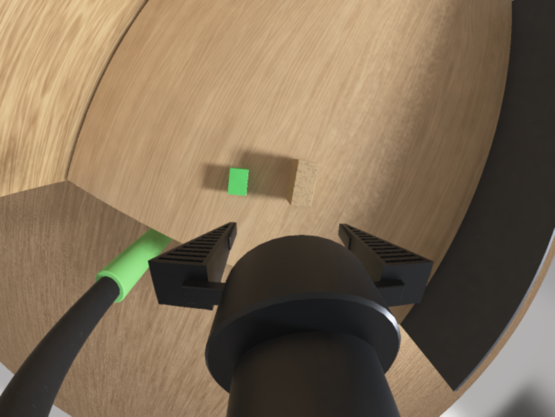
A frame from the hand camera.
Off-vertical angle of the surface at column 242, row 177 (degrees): 90
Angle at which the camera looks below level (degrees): 76
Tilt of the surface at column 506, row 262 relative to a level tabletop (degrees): 90
